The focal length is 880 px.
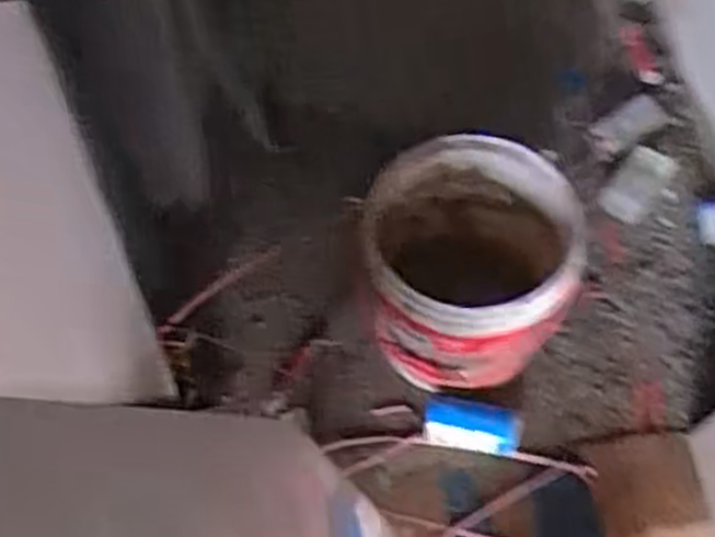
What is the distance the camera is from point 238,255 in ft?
5.894

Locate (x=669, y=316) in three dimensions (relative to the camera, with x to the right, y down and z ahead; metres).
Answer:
(0.624, 0.096, 1.762)

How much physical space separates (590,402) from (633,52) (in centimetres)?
118.7

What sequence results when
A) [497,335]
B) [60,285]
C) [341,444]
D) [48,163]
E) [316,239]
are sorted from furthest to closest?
[316,239] → [341,444] → [497,335] → [60,285] → [48,163]

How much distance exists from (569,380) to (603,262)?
0.366m

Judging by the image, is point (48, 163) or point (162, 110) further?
point (162, 110)

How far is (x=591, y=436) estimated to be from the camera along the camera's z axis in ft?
5.079

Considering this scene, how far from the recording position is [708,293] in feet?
5.919

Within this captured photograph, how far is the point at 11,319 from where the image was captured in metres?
1.178

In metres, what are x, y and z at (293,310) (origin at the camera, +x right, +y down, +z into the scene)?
(-0.131, 0.087, 1.812)

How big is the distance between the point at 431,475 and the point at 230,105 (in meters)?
0.771

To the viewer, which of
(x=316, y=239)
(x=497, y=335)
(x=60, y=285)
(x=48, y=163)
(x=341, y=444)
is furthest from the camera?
(x=316, y=239)

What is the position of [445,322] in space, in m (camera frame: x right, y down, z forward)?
(0.140, 0.087, 1.400)

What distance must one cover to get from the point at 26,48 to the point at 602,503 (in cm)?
112.1

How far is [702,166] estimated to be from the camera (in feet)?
6.984

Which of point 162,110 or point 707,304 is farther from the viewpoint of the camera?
point 707,304

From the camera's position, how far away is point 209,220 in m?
1.792

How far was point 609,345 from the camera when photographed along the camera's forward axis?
1.667 m

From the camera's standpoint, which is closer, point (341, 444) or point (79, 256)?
point (79, 256)

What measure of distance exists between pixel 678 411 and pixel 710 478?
20.5 cm

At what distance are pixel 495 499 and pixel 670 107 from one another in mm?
1180

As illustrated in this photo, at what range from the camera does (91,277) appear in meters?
1.164

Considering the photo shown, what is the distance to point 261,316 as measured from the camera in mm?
1795
